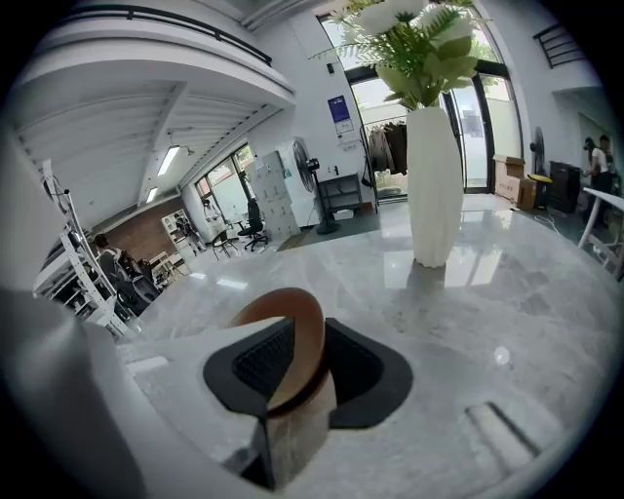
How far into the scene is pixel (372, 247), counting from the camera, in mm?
288 millimetres
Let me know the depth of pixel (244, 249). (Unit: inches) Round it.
142 inches
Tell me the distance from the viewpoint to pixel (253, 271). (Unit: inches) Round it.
14 inches
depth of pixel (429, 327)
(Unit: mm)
120 millimetres
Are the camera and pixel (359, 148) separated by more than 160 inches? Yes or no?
no
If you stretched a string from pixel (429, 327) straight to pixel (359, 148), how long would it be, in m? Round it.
2.87 metres
